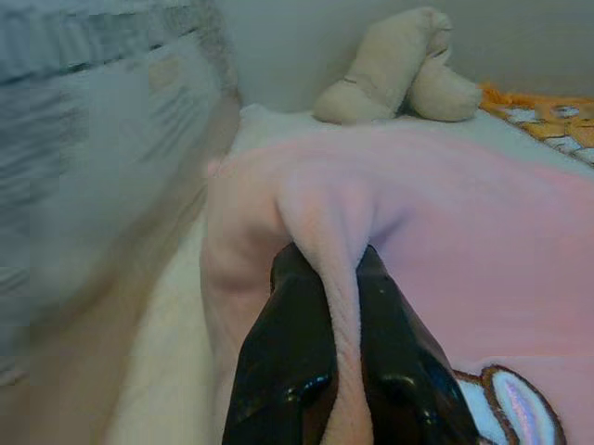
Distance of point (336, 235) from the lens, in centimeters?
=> 7.4 centimeters
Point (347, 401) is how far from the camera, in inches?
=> 2.3 inches
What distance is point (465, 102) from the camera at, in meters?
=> 1.010 meters
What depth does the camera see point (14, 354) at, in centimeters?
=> 28.3 centimeters
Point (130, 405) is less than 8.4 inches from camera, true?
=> nope
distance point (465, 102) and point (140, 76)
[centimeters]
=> 83.6 centimeters
